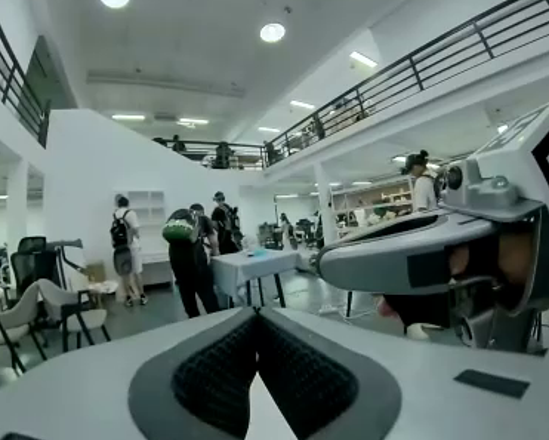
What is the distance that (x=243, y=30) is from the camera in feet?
15.141

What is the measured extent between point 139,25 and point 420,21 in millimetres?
6195

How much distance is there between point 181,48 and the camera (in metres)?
4.775

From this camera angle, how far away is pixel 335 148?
16.640 feet

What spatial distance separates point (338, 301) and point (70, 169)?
505.4cm

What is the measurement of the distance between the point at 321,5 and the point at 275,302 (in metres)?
6.423

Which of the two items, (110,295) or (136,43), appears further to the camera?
(136,43)

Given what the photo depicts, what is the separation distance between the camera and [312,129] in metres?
5.980

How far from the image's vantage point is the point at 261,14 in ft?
13.726

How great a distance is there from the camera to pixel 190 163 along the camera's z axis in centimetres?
458.8

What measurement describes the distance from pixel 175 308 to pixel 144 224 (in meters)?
1.832

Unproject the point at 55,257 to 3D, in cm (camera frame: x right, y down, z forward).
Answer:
(-250.5, 48.9, 191.6)

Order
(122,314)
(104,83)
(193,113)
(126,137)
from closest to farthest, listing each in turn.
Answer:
1. (122,314)
2. (126,137)
3. (104,83)
4. (193,113)

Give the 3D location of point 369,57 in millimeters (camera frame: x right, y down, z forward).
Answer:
(3032, -4948, 5693)

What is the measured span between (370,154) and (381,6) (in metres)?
3.466

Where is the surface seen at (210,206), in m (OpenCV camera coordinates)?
(-1.393, -0.283, 4.775)

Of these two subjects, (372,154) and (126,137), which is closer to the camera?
(126,137)

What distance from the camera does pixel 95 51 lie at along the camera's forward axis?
3.783 meters

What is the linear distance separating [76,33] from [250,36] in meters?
4.407

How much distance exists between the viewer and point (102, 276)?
326.7 centimetres

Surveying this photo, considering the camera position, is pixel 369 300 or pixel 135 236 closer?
pixel 369 300

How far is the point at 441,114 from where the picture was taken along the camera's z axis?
10.330ft

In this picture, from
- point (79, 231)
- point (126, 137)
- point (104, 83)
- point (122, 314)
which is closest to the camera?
point (122, 314)
